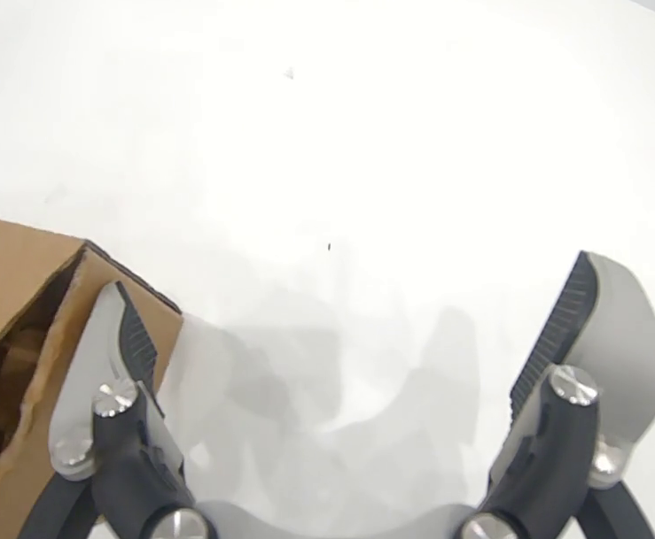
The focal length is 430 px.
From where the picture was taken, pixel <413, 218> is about eight inches away.
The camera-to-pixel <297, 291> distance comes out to eight inches.
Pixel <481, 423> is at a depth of seven inches.
